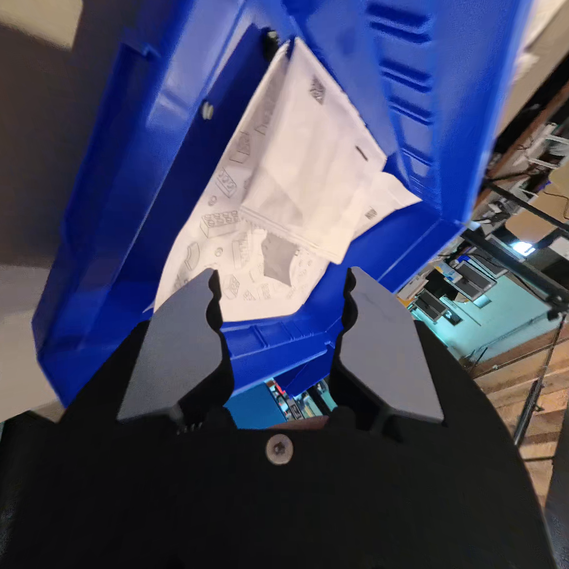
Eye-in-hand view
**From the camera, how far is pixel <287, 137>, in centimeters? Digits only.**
13.6

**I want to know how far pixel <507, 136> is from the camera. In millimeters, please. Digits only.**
1194

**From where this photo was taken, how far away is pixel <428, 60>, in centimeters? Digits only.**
9.1

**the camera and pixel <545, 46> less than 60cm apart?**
Yes

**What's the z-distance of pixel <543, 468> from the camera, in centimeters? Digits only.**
307.0

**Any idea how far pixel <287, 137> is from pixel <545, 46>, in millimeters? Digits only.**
402

